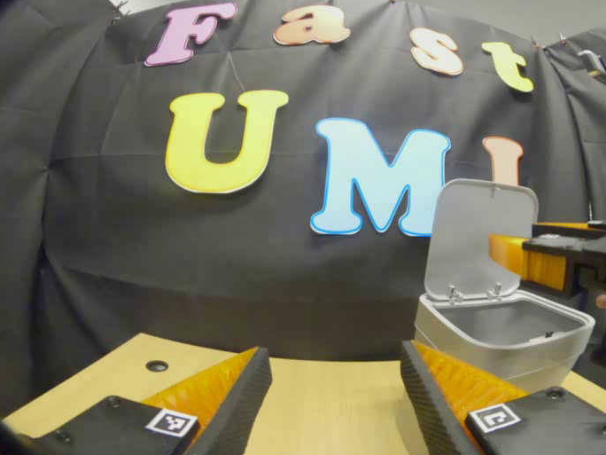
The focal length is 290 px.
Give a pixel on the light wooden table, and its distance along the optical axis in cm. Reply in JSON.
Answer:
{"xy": [332, 429], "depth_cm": 41.7}

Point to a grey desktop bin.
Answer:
(508, 347)

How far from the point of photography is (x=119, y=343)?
74.6 cm

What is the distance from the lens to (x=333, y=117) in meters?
0.767

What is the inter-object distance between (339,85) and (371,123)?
7.04 inches

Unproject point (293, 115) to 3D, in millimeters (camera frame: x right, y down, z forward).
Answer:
(-32, -368, 766)

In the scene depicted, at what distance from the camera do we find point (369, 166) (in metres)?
0.745

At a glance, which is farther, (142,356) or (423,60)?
(423,60)

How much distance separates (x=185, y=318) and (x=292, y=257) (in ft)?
1.254

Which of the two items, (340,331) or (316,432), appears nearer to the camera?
(316,432)

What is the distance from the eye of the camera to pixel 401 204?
0.742m

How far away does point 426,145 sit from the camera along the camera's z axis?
75.4 cm

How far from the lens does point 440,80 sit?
786 mm

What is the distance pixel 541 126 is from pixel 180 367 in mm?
1585

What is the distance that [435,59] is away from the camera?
2.570ft

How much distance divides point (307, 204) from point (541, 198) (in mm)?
867

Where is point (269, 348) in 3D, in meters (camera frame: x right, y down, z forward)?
(-0.099, 0.383, 0.728)

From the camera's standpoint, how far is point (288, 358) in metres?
0.726

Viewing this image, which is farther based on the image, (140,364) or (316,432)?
(140,364)
